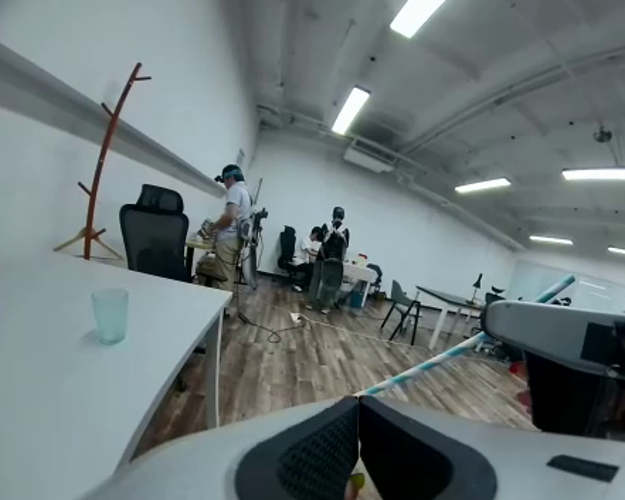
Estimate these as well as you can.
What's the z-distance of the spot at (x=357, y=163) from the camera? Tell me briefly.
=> The spot at (x=357, y=163) sits about 4.5 m away.
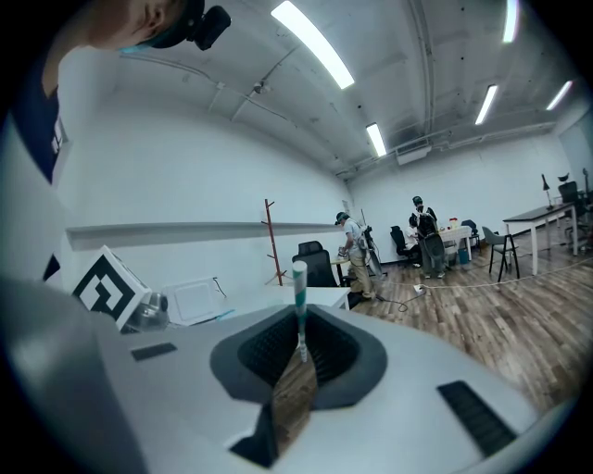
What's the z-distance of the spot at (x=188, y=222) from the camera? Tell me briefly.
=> The spot at (x=188, y=222) sits about 1.0 m away.
